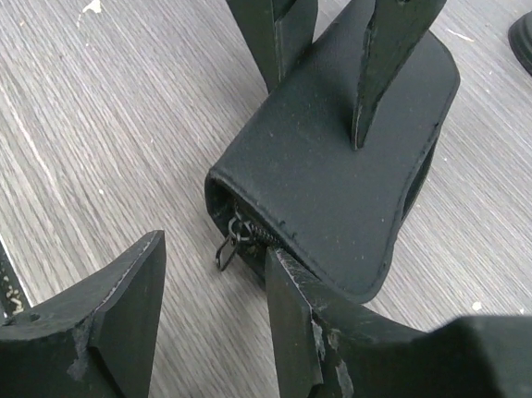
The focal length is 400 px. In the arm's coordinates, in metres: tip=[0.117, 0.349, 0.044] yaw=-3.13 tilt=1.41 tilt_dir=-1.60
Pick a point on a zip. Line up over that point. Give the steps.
Zip: at (247, 235)
Spot straight below the gripper: (194, 284)
Error right in the picture ≈ 0.016 m
Error up in the picture ≈ 0.012 m
Picture right, in the arm's axes = (cos(yaw), sin(yaw)) = (cos(-3.13), sin(-3.13)) = (-1.000, -0.012)
Picture up, in the arm's axes = (-sin(yaw), cos(yaw)) = (0.012, -1.000)
Move = error right × picture right + error up × picture up = 0.016 × (-1.000, -0.012) + 0.012 × (0.012, -1.000) = (-0.016, -0.012) m
New position = tip + move = (0.117, 0.349) + (-0.016, -0.012) = (0.101, 0.337) m
Distance to move = √((-0.016)² + (-0.012)²) = 0.02000 m
Lined up already (within 0.02 m)? 0.02000 ≥ 0.02, so no
